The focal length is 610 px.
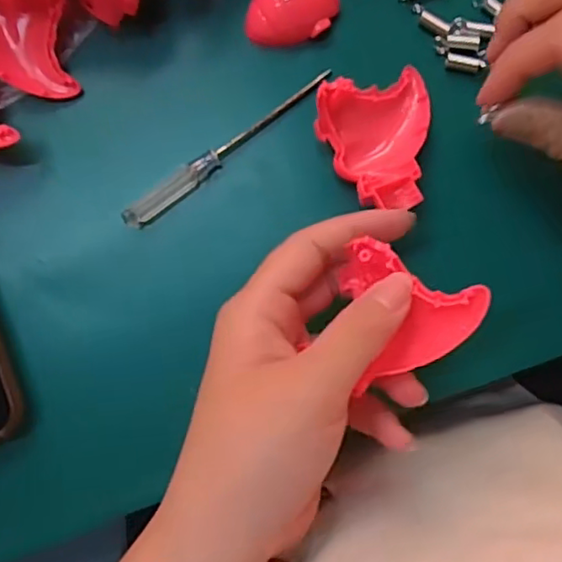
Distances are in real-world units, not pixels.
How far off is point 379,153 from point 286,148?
48 mm

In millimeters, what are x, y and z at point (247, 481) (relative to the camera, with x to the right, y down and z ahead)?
(-11, 66, 205)

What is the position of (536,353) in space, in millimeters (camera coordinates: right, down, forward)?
(123, 35, 295)

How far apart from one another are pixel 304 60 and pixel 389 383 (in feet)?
0.55

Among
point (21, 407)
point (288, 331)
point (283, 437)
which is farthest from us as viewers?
point (21, 407)

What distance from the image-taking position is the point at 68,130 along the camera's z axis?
297 mm

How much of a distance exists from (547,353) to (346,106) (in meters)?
0.15

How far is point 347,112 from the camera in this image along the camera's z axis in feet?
0.92

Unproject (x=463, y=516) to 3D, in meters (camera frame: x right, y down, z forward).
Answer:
(0.066, 0.085, 0.224)

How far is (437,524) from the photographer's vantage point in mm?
224

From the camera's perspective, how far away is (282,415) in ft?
0.66

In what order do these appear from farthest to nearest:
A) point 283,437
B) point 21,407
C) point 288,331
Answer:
point 21,407 > point 288,331 > point 283,437

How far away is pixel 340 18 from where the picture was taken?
0.29 m

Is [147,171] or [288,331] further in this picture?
[147,171]

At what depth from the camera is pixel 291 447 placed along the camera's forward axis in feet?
0.66

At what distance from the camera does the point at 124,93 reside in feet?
0.99

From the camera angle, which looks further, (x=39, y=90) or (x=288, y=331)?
(x=39, y=90)

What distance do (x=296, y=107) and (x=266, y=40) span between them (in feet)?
0.12

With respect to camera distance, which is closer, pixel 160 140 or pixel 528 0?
pixel 528 0

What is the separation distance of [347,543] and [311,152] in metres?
0.18

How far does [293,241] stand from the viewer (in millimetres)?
239

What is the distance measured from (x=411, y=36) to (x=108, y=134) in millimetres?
158

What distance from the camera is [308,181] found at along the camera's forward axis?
306 millimetres
